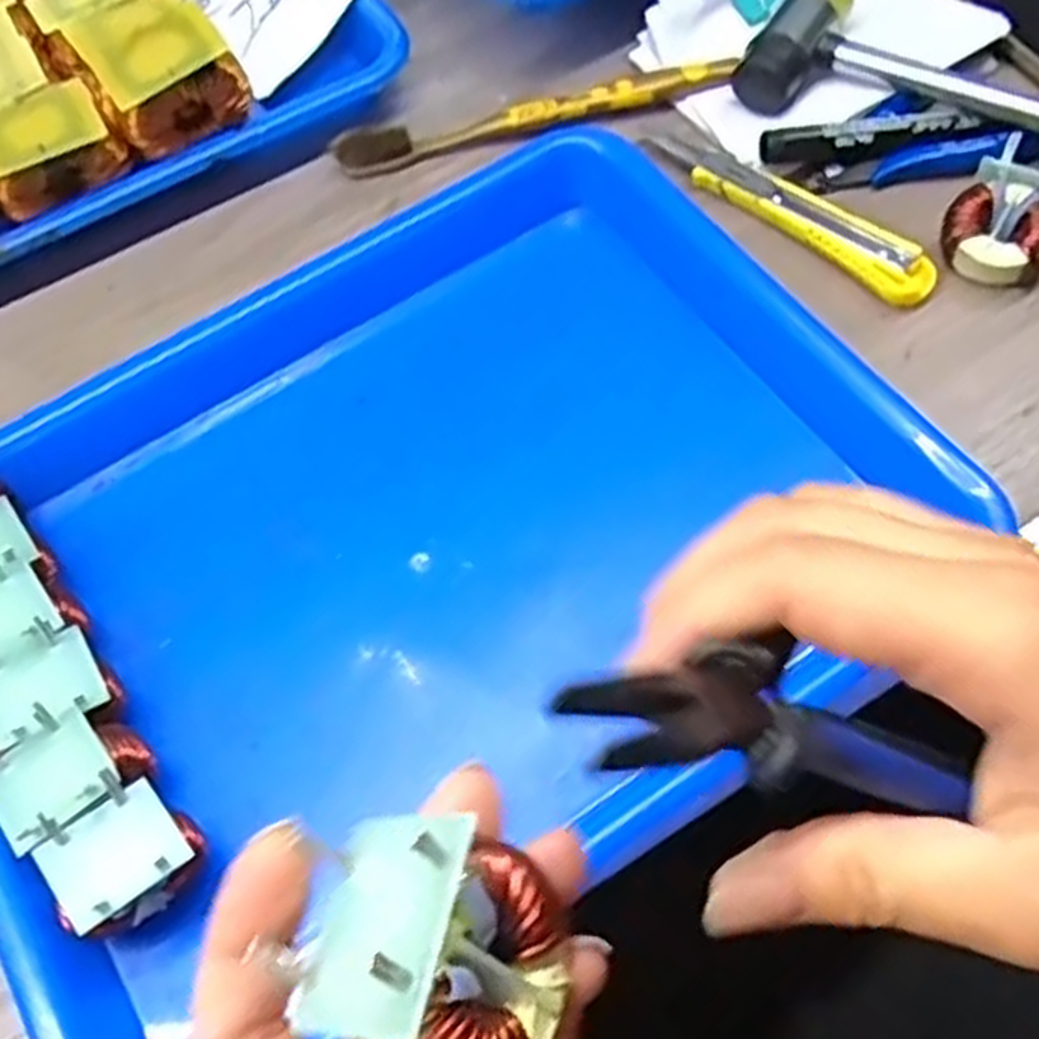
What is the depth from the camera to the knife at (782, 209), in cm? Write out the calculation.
Edge pixels: (649, 137), (924, 303)
True size parallel to the image plane ≈ 13.4 cm
Size in the image = sqrt((924 - 649)^2 + (303 - 137)^2) = 321 px
Focal length ≈ 1060 px
Distance from the camera = focal length * true size / size in the image = 1060 * 13.4 / 321 = 44.2 cm
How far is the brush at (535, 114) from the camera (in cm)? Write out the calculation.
Edge pixels: (332, 155), (732, 75)
True size parallel to the image plane ≈ 18.3 cm
Size in the image = sqrt((732 - 332)^2 + (155 - 75)^2) = 408 px
Distance from the camera = focal length * true size / size in the image = 1060 * 18.3 / 408 = 47.5 cm
